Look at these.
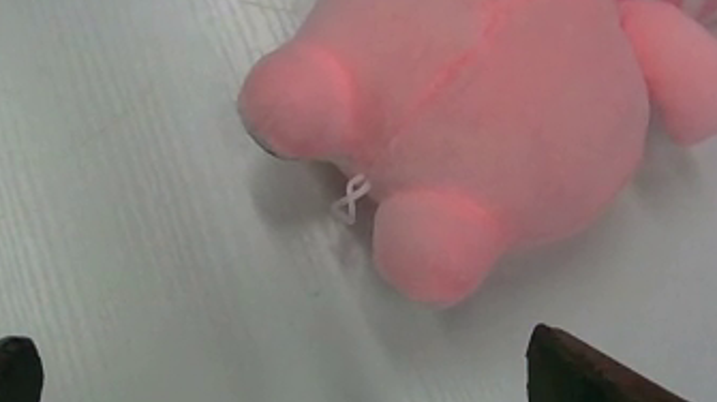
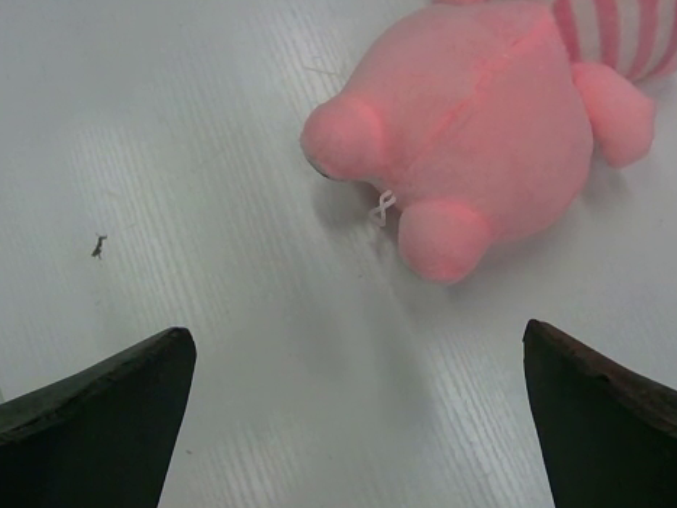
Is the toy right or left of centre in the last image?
Right
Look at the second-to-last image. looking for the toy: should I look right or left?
Right
